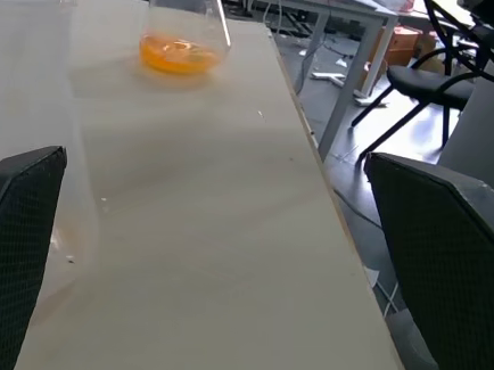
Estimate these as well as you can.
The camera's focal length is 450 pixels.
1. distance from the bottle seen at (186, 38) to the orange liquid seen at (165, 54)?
1.1 in
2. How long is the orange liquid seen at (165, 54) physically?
3.2 in
